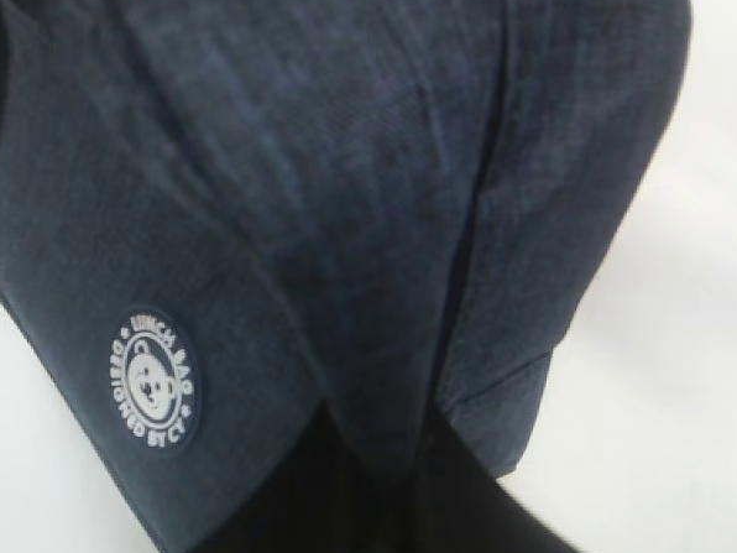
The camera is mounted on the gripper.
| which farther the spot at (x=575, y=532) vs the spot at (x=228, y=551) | The spot at (x=575, y=532) |
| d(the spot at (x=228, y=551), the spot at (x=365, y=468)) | 2.6 centimetres |
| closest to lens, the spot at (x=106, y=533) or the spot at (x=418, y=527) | The spot at (x=418, y=527) |
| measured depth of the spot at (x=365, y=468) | 8.7 centimetres |
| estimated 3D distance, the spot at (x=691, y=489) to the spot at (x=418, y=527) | 21.4 centimetres |
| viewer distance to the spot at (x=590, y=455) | 24.5 centimetres |
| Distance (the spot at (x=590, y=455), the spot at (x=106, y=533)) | 18.4 centimetres |
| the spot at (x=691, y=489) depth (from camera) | 24.1 centimetres |
